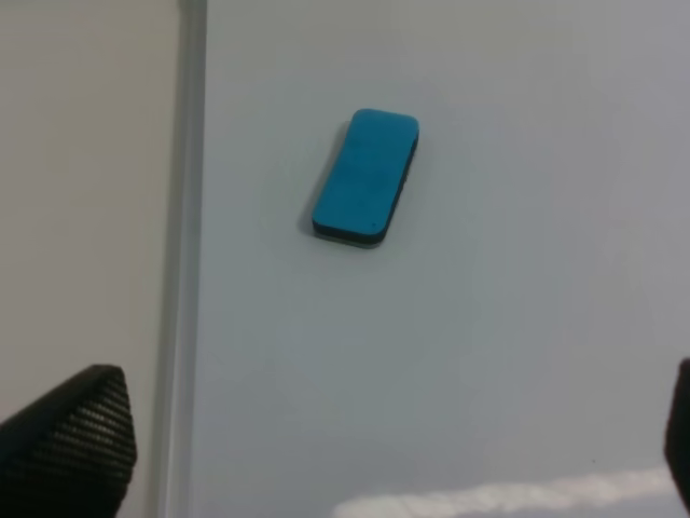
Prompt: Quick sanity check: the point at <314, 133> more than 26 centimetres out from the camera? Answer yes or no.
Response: yes

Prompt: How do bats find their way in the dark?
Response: Many bats use echolocation, making sounds and listening for the echoes.

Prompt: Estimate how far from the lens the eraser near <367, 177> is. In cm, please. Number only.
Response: 40.7

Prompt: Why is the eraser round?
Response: It isn't round; it's rectangular.

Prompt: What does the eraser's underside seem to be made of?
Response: It seems to be made of a dark, soft material such as felt or foam.

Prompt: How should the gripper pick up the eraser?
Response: Grip it gently across its narrow width, holding it by its two long sides.

